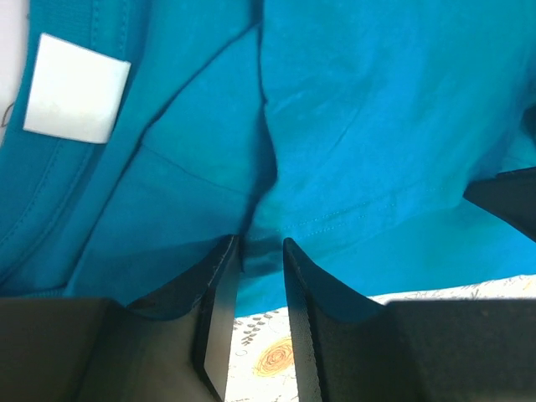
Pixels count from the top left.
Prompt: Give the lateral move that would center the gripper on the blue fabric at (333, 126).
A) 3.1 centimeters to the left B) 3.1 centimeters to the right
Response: B

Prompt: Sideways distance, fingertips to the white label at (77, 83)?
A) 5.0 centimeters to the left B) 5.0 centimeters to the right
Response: A

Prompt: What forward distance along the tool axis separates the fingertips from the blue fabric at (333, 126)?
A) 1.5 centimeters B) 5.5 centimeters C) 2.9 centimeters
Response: C

